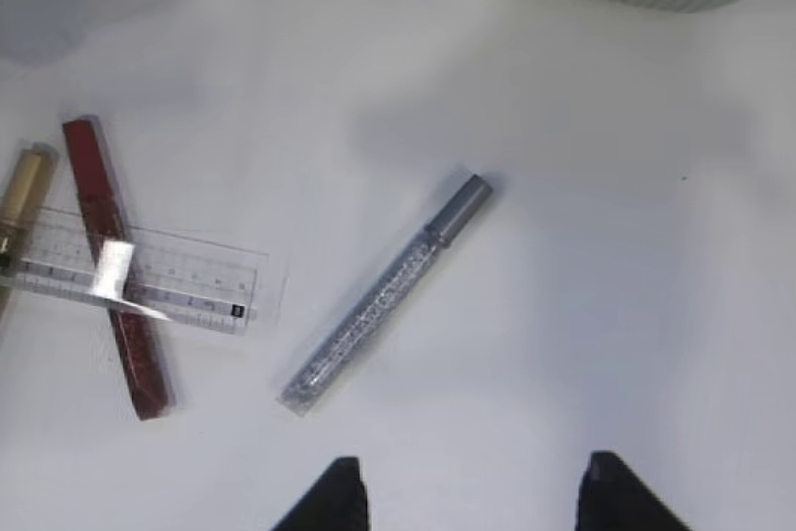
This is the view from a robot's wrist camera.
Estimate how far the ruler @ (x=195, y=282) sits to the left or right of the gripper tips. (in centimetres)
Maybe 11.7 cm to the left.

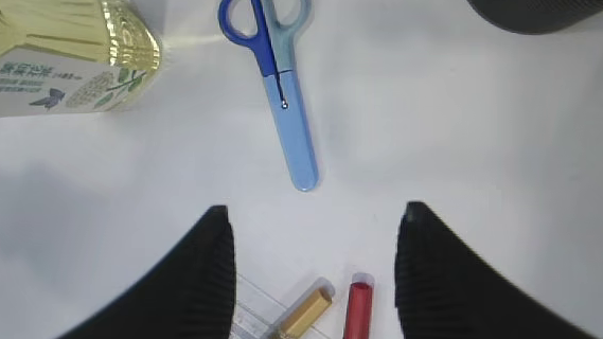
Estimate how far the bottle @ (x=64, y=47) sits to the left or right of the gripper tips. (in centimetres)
Maybe 10.1 cm to the left.

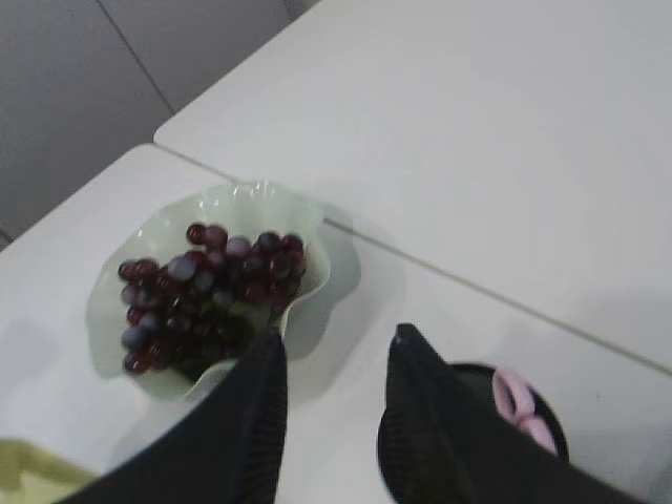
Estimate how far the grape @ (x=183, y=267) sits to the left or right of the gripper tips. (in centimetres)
Maybe 10.1 cm to the left.

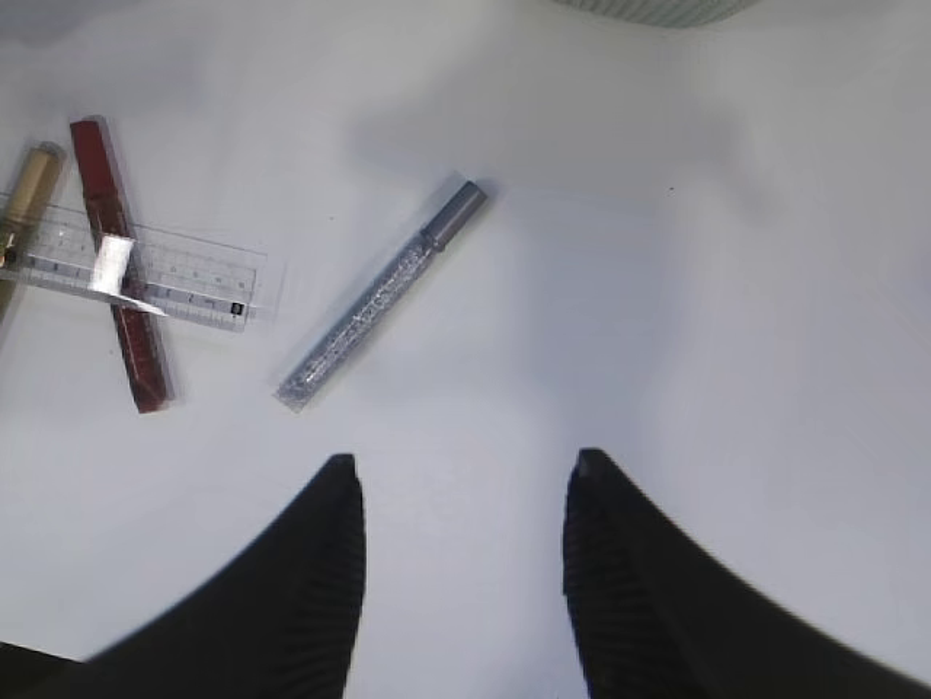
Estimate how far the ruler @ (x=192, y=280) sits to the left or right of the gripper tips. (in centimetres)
Maybe 11.8 cm to the left.

